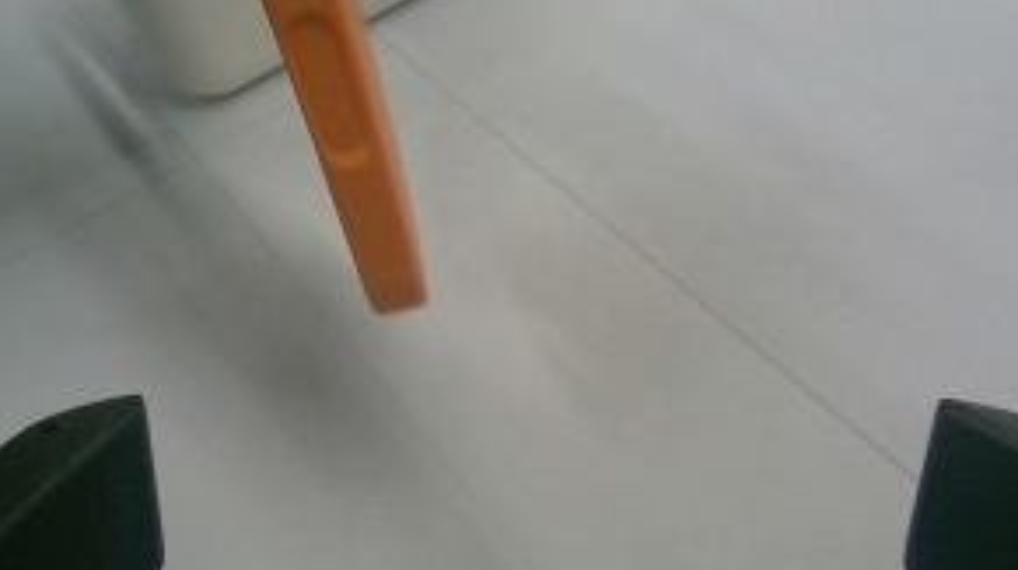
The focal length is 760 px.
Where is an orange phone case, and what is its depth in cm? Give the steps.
Pixel: (362, 148)
Endpoints: (316, 142), (385, 117)
Span in the image = √((385 − 316)² + (142 − 117)²) = 73 px
Real span ≈ 1.3 cm
Distance = focal length × real span / span in the image = 760 × 1.3 / 73 = 13.5 cm
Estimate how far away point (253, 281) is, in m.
0.260
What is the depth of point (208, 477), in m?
0.224
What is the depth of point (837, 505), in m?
0.196
